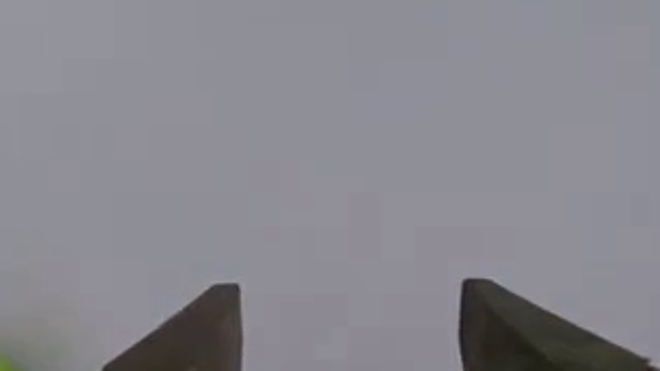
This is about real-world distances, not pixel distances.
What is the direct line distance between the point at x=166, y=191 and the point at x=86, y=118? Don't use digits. four centimetres
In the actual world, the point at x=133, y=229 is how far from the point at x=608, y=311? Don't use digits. sixteen centimetres
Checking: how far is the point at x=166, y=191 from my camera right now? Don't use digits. twenty-three centimetres
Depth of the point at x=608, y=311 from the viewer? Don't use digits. twenty-two centimetres
